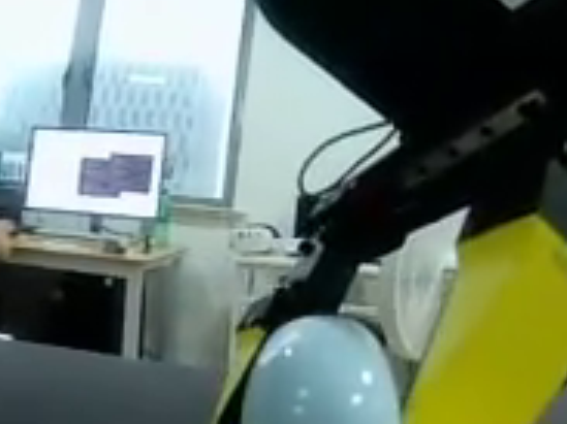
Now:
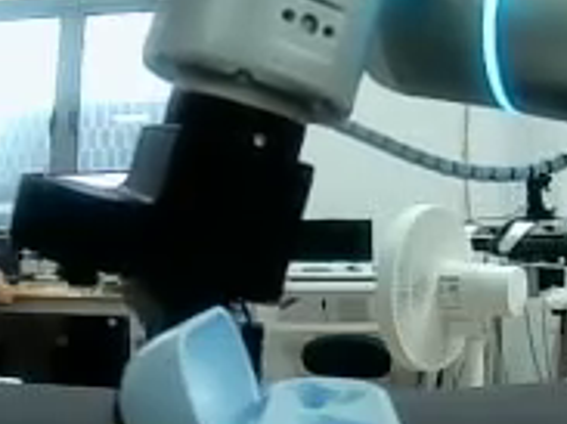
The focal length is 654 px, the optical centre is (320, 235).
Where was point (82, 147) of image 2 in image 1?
[93, 102]
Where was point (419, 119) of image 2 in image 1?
hidden
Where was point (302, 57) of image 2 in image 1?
moved
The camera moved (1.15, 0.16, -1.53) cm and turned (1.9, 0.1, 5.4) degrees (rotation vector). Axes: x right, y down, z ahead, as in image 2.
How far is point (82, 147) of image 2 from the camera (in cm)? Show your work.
Match in image 1: (93, 102)
Lens distortion: too large to triangulate
Depth by eye ≈ 283.2 cm
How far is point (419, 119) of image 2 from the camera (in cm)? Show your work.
Match in image 1: hidden, so can't triangulate
Depth by eye ≈ 275.5 cm
